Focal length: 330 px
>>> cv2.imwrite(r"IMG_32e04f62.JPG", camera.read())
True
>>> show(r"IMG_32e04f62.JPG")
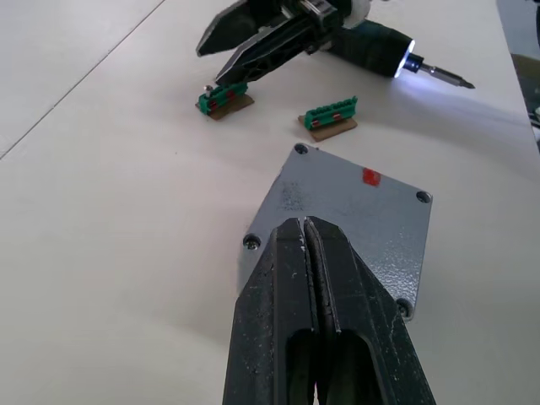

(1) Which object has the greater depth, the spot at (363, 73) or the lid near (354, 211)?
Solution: spot at (363, 73)
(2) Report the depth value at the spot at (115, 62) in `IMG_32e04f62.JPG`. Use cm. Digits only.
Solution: 27.4
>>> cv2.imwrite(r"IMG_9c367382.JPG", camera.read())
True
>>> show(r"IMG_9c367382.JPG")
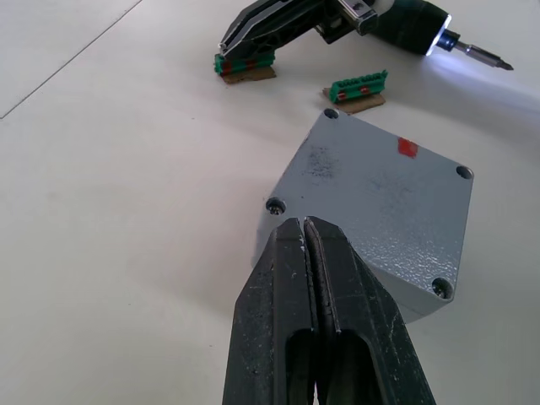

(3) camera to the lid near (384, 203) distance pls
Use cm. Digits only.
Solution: 13.4
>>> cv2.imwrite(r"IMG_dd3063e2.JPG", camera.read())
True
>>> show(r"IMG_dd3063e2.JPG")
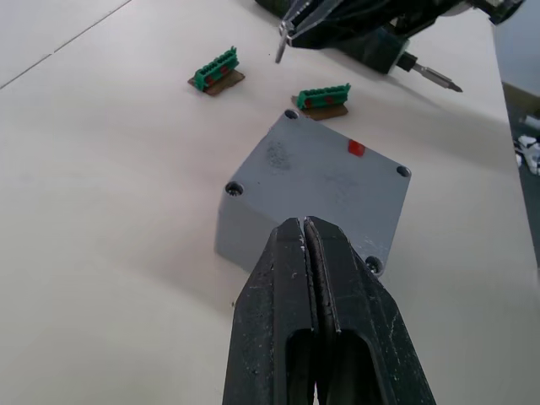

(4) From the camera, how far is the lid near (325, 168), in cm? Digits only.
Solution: 15.8
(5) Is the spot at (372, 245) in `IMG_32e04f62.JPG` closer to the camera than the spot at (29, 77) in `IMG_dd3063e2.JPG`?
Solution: Yep.
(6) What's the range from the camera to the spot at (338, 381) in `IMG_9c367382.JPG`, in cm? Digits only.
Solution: 6.0
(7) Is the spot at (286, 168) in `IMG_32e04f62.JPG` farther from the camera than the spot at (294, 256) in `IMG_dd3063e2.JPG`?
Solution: Yep.
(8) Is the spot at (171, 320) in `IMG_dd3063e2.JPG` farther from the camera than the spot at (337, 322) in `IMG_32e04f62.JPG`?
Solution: Yep.
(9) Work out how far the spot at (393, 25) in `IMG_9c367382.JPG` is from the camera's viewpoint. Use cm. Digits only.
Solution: 27.1
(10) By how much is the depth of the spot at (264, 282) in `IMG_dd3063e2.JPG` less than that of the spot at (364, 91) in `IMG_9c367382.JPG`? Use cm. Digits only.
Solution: 16.2
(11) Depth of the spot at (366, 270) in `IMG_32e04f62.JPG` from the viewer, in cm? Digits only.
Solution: 7.0
